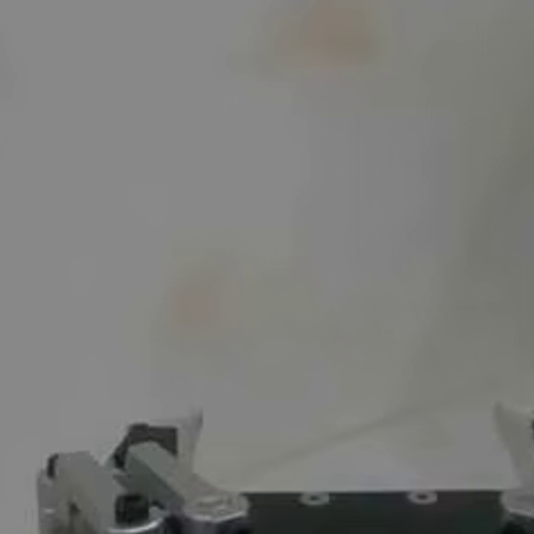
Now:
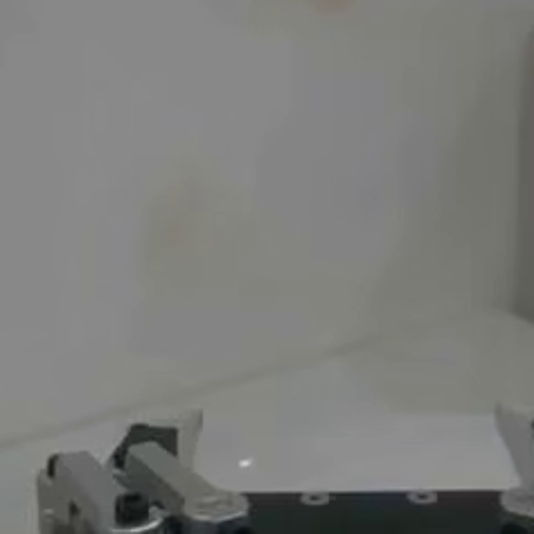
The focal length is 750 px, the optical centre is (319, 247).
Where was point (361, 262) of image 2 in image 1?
[398, 327]
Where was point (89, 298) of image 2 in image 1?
[105, 387]
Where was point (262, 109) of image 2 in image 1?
[279, 171]
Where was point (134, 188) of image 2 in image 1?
[146, 266]
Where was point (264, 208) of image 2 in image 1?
[289, 277]
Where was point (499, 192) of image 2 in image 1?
out of view
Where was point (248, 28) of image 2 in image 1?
[259, 86]
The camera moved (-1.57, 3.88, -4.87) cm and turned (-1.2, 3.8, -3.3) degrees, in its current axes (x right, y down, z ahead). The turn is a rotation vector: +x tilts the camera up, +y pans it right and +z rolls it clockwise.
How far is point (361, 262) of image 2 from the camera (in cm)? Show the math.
In image 1: (398, 327)
Lens distortion: small
Corrected for the turn = (398, 327) rotated by (1.2, -3.8, 3.3) degrees = (344, 314)
Parallax in y = 314 - 262 = 52 px
Pixels from centre = 314 - 247 = 67 px
Depth = (focal length * move down - pixels from centre * move ahead) / parallax = (750 * 3.88 - 67 * (-4.87)) / 52 = (2910 - (-326.29)) / 52 = 3236.29 / 52 = 62.2 cm
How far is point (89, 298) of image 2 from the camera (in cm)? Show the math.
In image 1: (105, 387)
Lens distortion: small
Corrected for the turn = (105, 387) rotated by (1.2, -3.8, 3.3) degrees = (44, 359)
Parallax in y = 359 - 298 = 61 px
Pixels from centre = 359 - 247 = 112 px
Depth = (focal length * move down - pixels from centre * move ahead) / parallax = (750 * 3.88 - 112 * (-4.87)) / 61 = (2910 - (-545.44)) / 61 = 3455.44 / 61 = 56.6 cm
